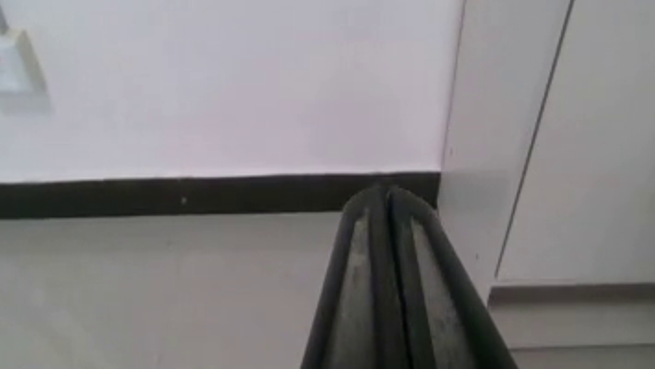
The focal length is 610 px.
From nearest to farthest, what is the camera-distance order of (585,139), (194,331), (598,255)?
1. (585,139)
2. (598,255)
3. (194,331)

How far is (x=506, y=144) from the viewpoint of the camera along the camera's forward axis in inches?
23.41

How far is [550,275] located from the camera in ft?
2.160

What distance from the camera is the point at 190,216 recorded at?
919 mm

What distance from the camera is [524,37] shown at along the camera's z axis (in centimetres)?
53.5

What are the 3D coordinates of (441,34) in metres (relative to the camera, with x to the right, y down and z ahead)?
(0.143, -0.189, 0.773)

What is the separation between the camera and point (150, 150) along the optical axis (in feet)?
2.838

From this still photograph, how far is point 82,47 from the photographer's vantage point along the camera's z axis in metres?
0.765

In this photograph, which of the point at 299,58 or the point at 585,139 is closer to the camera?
the point at 585,139

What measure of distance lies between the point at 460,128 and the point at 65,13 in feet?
1.655

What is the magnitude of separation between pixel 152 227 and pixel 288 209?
208mm

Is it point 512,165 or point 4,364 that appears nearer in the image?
point 512,165

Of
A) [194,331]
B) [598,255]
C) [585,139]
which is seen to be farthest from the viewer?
[194,331]

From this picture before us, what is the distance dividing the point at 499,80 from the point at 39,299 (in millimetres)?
661

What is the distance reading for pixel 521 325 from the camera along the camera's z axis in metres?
0.781

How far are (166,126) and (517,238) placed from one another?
495mm

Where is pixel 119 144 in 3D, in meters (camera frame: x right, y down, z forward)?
(-0.296, -0.055, 0.858)

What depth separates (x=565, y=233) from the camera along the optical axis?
0.615 meters

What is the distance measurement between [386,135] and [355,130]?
0.046 meters

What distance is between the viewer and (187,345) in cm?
77.0

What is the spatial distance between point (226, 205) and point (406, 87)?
0.324m

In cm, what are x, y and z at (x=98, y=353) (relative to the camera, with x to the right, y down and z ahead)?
(-29.6, 21.8, 76.0)
